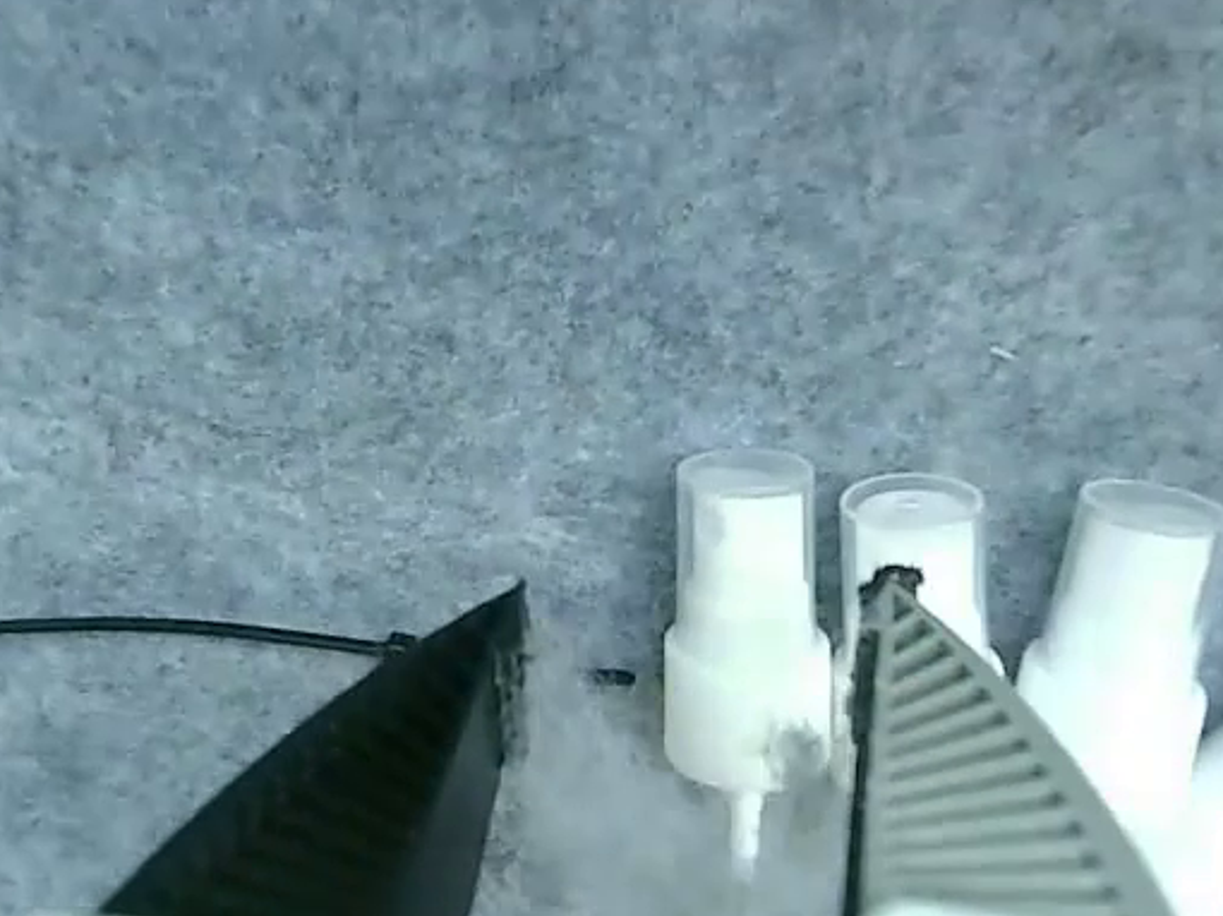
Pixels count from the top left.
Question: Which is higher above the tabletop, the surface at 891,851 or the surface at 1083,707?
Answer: It's the surface at 891,851.

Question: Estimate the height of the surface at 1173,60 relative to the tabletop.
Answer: Its height is 0.0 inches.

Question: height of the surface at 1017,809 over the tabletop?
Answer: It's 2.4 inches up.

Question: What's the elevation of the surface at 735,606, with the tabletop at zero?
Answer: It's 0.6 inches up.

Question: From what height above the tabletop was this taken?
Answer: It's 5.4 inches up.

